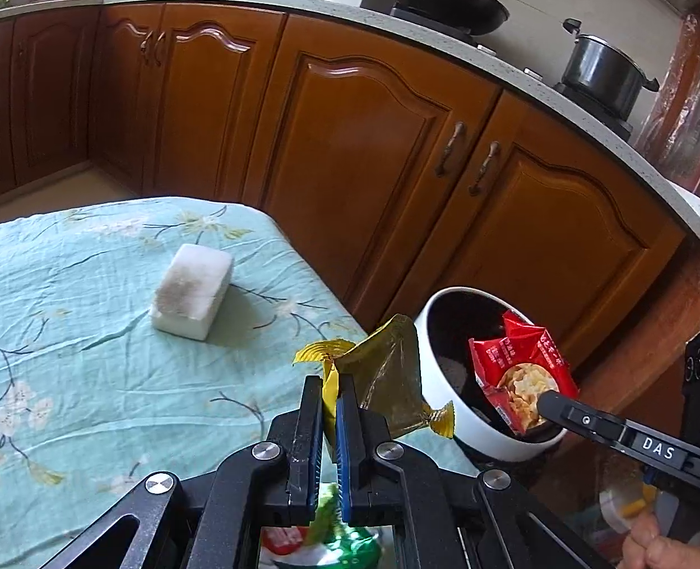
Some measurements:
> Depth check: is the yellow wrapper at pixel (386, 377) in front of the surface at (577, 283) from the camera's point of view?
yep
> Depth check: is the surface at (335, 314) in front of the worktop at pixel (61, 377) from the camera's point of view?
nope
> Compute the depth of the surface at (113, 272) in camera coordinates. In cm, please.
approx. 26.0 centimeters
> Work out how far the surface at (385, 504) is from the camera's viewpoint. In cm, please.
approx. 6.5 centimeters
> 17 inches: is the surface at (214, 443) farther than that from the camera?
nope
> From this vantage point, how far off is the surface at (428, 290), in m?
approx. 0.736 meters
